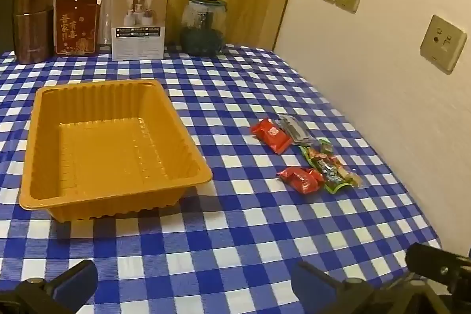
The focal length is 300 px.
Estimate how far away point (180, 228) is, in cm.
35.5
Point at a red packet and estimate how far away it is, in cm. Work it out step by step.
Pixel: (265, 130)
Opposite edges: (257, 123), (287, 148)
Size in pixels = √((287 − 257)² + (148 − 123)²) = 39 px
Real size ≈ 6.6 cm
Distance from the camera = focal length × real size / size in pixels = 300 × 6.6 / 39 = 50.8 cm
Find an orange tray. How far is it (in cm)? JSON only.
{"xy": [108, 148], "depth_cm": 44.3}
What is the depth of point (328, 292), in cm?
10.1
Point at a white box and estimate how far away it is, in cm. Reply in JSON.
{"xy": [139, 7], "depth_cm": 59.1}
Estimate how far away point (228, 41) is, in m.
0.850
